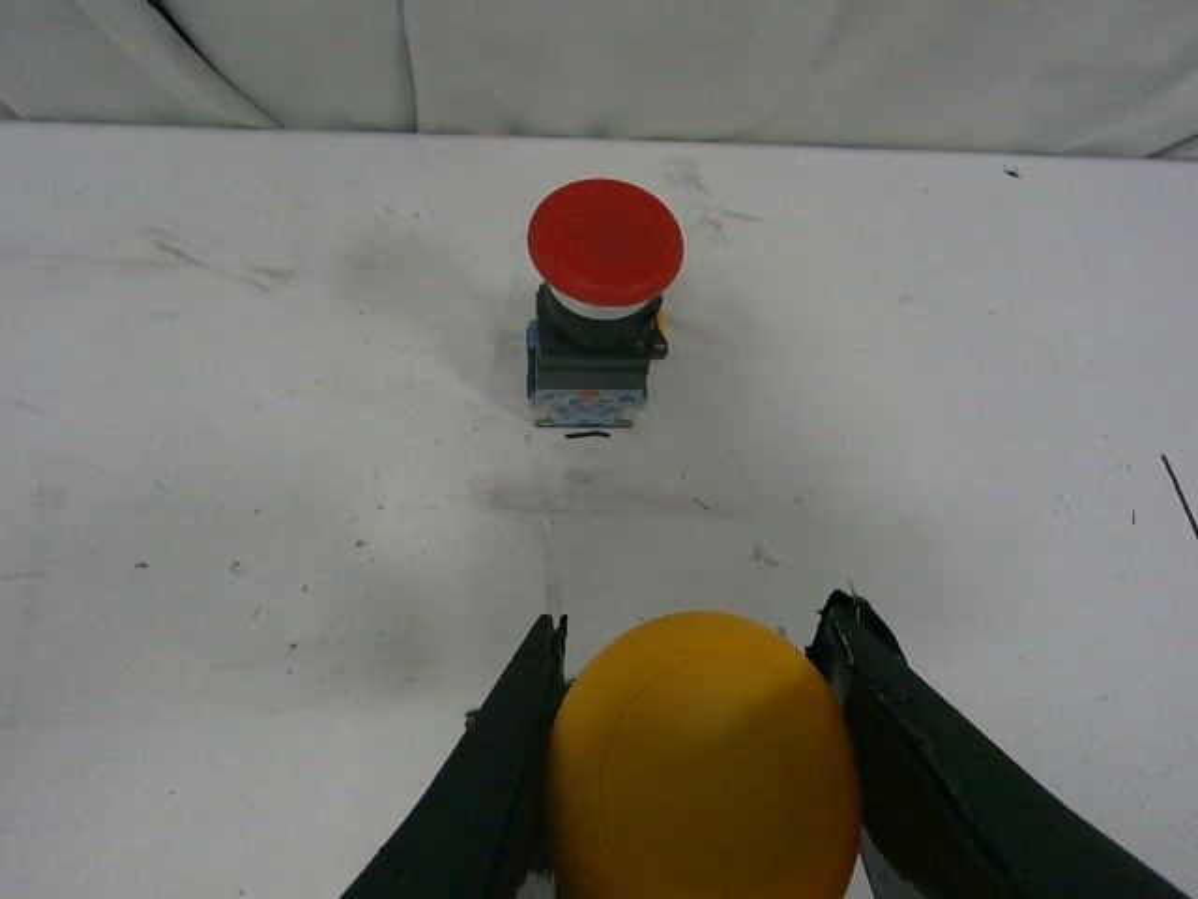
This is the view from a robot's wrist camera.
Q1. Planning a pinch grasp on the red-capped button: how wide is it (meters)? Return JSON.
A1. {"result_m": 0.037}

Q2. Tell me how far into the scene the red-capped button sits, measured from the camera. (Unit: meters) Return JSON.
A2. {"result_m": 0.182}

